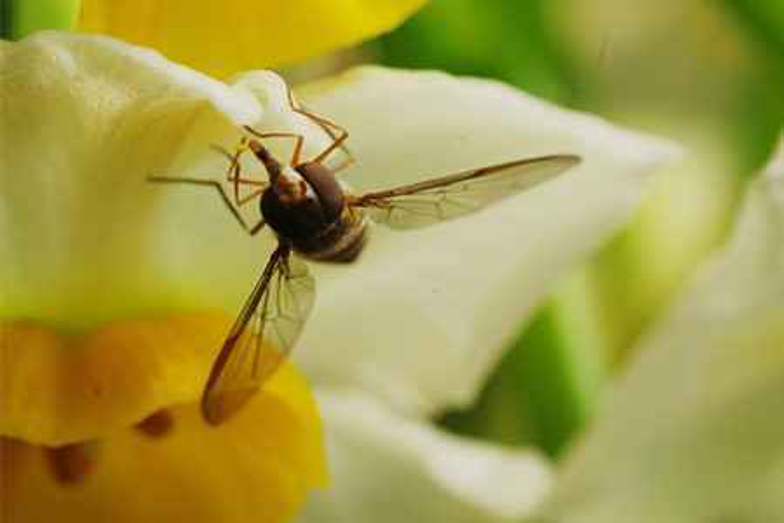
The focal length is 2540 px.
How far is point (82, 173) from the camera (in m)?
0.103
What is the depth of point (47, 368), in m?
0.105
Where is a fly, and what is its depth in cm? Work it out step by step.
Position in the image: (326, 237)
Opposite edges: (204, 391), (567, 154)
Apparent size = sqrt((567 - 204)^2 + (391 - 154)^2) = 434 px
Real size: about 1.8 cm
Distance from the camera = focal length * real size / apparent size = 2540 * 1.8 / 434 = 10.5 cm
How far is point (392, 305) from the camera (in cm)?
12.5
